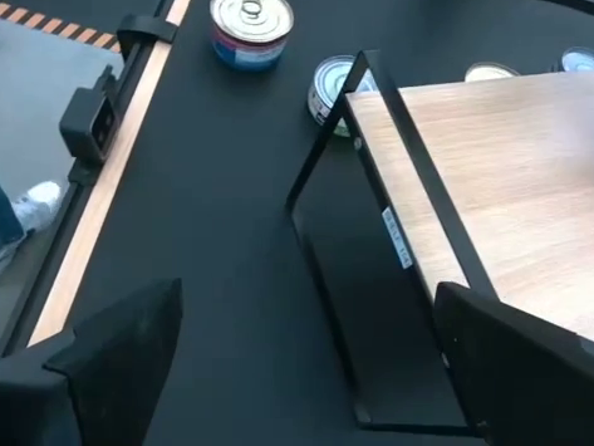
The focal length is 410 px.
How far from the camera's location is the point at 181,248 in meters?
0.344

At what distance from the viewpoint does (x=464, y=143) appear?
0.258 m

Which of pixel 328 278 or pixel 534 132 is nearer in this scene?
pixel 534 132

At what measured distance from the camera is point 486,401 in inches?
3.44

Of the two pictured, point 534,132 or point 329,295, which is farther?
point 329,295

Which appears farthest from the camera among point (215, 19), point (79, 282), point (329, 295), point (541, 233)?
point (215, 19)

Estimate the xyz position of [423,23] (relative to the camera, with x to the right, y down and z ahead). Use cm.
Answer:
(16.4, -26.0, 53.9)

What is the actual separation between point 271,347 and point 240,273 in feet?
0.219

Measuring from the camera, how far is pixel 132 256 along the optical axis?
0.331m

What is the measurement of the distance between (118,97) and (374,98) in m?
0.267

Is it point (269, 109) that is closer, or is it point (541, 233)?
point (541, 233)

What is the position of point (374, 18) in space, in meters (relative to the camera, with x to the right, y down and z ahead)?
(0.098, -0.260, 0.522)

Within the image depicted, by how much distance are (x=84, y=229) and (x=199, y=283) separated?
0.348ft

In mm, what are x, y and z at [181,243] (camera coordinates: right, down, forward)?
(-100, 17, 345)

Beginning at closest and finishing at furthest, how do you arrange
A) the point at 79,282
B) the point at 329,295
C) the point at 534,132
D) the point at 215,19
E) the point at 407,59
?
the point at 534,132, the point at 79,282, the point at 329,295, the point at 215,19, the point at 407,59

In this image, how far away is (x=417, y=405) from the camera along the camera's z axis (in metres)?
0.332

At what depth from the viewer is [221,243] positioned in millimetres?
353

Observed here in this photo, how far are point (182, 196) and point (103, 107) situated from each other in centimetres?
9.8

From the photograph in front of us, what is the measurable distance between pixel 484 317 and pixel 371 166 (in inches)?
6.35

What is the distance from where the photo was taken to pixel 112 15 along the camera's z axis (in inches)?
60.42

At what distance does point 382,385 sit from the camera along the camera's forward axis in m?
0.332

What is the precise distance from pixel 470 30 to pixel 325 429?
0.522m

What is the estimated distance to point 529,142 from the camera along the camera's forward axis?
271mm
